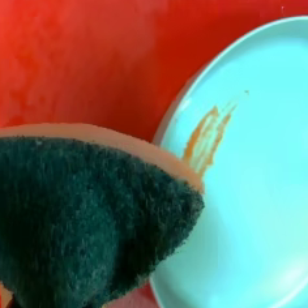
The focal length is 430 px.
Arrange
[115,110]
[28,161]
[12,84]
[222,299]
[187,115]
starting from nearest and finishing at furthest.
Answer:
[28,161] → [12,84] → [115,110] → [187,115] → [222,299]

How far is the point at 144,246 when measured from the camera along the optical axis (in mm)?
87

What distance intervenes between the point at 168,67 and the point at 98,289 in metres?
0.151

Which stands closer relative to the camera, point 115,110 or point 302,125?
point 115,110

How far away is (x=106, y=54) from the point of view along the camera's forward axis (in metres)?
0.195

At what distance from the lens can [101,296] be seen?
0.083 metres

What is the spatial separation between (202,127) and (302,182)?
0.268 ft

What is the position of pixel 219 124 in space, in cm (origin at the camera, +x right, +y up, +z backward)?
(3.3, 1.5, -23.7)

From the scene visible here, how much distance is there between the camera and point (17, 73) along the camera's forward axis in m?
0.173

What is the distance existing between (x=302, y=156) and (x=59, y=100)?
6.08 inches

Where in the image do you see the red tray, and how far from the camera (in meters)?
[26, 38], 0.173 meters

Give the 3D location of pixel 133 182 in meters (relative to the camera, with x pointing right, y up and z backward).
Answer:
(-0.004, -0.006, -0.087)

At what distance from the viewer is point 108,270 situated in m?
0.083

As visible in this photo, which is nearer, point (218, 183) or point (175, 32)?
point (175, 32)

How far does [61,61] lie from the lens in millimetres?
183

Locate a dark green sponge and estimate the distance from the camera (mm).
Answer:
(71, 213), 80 mm

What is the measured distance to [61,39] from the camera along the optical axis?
0.597ft

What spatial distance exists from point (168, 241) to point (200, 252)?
162mm

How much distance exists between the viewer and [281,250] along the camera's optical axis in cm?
27.8
